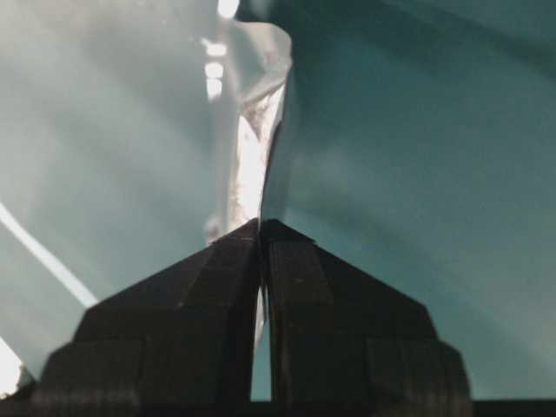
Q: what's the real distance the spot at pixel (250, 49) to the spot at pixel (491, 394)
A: 20.8 centimeters
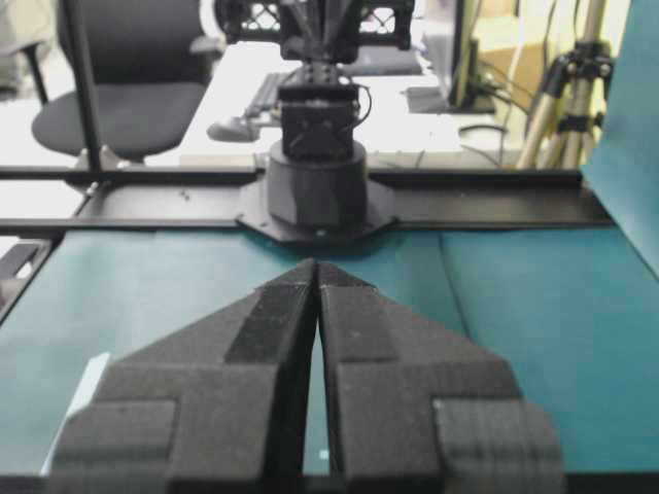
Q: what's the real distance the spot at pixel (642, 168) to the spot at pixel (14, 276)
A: 63.9 centimeters
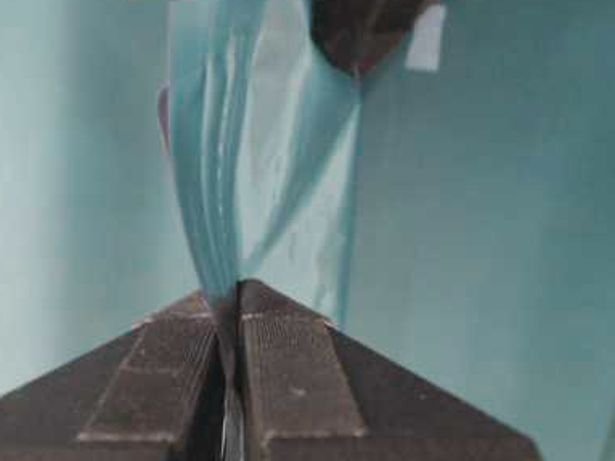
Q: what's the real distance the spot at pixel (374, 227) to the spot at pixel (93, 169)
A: 8.8 centimeters
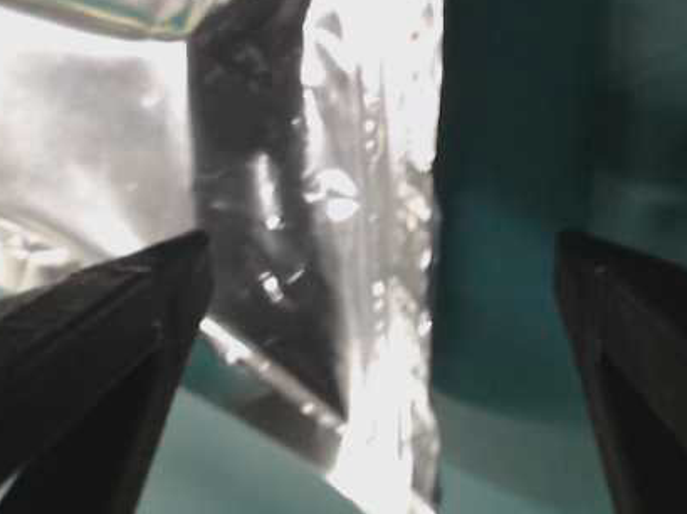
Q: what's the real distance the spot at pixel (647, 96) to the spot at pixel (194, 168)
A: 10.4 centimeters
